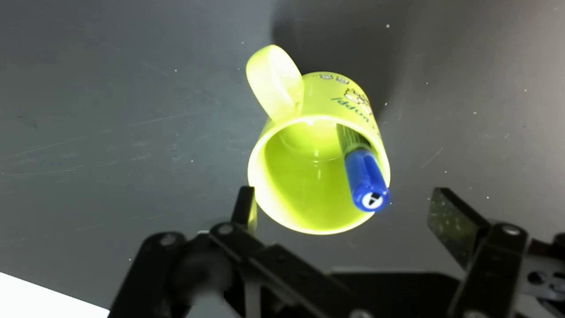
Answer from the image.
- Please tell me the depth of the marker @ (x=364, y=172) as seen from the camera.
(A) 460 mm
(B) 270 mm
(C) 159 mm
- C
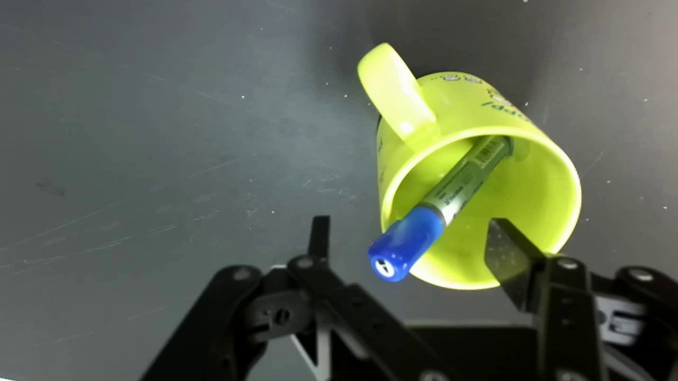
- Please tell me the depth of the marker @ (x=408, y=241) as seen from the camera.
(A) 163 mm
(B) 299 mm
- A
